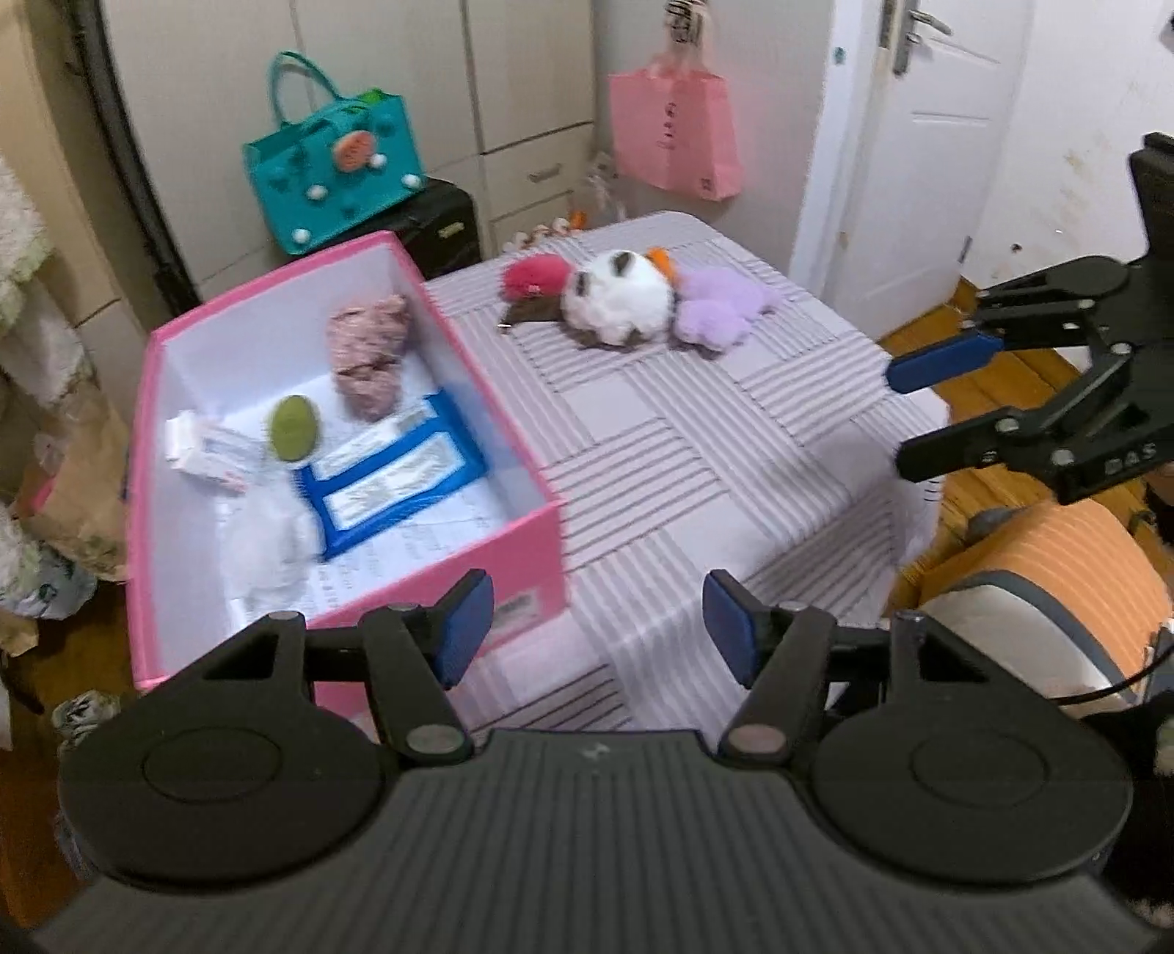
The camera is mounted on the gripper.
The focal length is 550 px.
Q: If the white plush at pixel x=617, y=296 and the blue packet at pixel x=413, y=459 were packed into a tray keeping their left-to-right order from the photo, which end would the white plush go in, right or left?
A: right
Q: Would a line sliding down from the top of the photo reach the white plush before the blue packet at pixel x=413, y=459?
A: yes
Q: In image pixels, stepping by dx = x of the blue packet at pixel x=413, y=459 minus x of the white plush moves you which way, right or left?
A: left
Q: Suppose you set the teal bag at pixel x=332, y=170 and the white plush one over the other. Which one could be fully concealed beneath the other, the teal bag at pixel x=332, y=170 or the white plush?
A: the white plush
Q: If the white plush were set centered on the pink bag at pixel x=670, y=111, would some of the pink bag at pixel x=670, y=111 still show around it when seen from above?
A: yes
